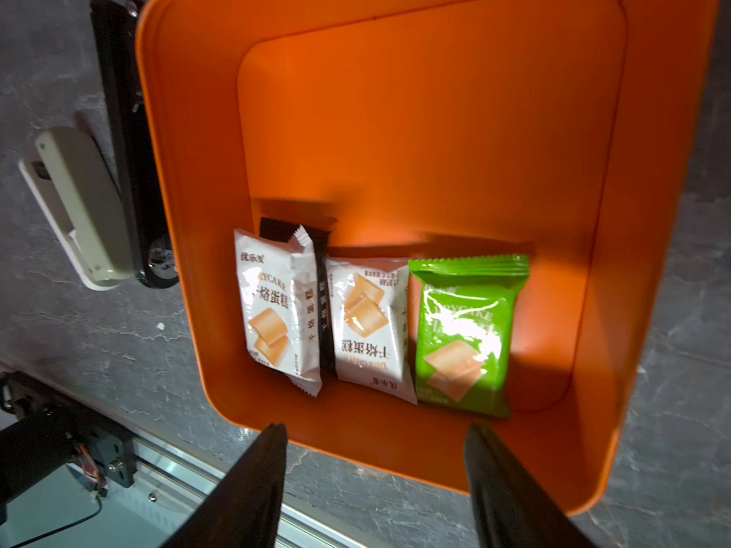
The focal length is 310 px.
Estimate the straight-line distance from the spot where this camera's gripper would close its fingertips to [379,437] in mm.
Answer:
68

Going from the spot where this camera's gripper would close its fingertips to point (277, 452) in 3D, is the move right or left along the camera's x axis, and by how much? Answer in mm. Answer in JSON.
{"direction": "left", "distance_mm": 28}

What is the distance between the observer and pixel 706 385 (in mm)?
137

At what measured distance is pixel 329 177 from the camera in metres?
0.170

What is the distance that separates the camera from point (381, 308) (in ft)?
0.526

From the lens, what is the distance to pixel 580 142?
0.414ft

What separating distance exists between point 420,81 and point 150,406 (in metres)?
0.349

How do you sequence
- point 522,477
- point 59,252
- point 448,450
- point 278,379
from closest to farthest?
point 522,477, point 448,450, point 278,379, point 59,252

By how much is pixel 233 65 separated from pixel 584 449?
0.241 metres

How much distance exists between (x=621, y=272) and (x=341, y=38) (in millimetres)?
153

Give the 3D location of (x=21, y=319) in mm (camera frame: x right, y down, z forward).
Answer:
(-377, 46, 346)

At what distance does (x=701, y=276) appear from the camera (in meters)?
0.127

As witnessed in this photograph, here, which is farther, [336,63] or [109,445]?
[109,445]

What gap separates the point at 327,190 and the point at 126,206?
0.123 m

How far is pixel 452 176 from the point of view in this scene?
14.8cm

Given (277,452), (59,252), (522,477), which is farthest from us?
(59,252)

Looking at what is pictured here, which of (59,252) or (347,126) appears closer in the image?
(347,126)

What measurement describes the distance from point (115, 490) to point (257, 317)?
370 mm

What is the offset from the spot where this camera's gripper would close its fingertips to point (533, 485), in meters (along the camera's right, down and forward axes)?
(0.034, -0.006, -0.029)

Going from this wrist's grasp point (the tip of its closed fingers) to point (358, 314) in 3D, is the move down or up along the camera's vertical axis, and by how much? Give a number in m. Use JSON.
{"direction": "up", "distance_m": 0.028}

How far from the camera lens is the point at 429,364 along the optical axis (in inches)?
6.44

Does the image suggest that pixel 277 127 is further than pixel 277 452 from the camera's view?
Yes

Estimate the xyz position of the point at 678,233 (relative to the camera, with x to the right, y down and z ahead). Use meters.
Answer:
(0.131, -0.016, 0.125)

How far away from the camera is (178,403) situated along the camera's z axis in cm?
28.5

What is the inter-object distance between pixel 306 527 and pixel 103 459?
245mm

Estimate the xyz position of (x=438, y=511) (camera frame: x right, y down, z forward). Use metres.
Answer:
(0.050, 0.152, 0.213)

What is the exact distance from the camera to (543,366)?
15.8cm
